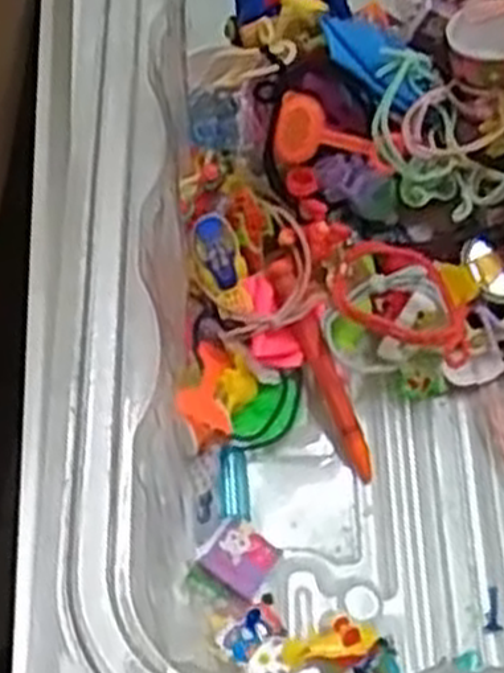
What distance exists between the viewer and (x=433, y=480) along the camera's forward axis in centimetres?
40.4

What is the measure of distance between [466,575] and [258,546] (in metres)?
0.077

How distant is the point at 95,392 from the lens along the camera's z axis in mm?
266

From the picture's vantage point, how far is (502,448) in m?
0.411

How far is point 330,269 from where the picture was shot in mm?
414

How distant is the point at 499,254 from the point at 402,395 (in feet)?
0.216

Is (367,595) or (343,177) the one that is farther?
(343,177)

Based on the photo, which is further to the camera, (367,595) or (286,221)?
(286,221)

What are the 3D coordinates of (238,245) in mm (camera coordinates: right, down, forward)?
(-5, -35, 406)

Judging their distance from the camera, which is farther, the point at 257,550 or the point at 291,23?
the point at 291,23

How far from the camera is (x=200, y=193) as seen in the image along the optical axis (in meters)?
0.407

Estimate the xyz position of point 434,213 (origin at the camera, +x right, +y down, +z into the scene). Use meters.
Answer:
(0.071, -0.048, 0.417)

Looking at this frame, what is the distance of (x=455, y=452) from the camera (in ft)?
1.346

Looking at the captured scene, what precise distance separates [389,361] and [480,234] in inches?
2.38

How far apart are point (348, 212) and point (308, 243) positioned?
2.6 cm

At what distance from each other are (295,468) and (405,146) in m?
0.128

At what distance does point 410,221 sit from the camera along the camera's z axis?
0.419 m

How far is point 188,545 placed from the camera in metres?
0.378

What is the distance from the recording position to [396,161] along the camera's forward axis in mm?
402

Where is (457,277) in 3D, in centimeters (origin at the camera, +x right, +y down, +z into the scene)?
(7.9, -2.3, 41.2)

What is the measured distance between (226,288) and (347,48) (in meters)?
0.100
